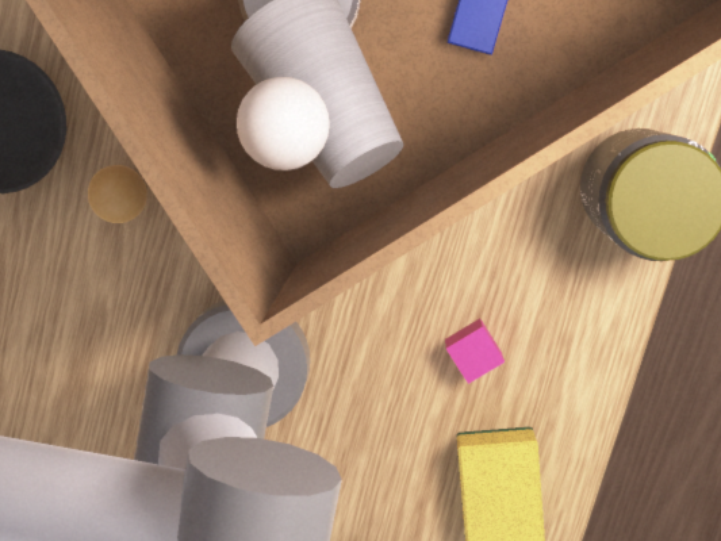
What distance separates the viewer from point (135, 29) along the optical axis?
0.822 metres

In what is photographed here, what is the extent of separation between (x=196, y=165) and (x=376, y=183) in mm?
164

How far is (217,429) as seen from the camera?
63.6cm

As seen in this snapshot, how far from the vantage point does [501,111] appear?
852mm

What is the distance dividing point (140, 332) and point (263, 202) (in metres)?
0.140

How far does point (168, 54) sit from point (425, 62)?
0.189m

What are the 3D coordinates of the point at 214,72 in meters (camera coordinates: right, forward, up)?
(-0.107, 0.857, 0.146)

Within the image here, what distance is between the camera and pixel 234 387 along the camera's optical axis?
2.213 ft

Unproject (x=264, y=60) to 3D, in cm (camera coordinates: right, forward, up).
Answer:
(-6.1, 74.5, 13.5)

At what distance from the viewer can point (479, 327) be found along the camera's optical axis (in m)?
0.853

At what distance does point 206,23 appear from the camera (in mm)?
851

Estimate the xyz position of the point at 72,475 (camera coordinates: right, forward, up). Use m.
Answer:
(-0.145, 0.585, -0.103)

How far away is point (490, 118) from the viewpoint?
0.853m

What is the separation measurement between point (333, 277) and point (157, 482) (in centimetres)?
15.9

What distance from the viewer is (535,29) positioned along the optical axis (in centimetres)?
84.1

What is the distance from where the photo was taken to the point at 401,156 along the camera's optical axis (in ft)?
2.824
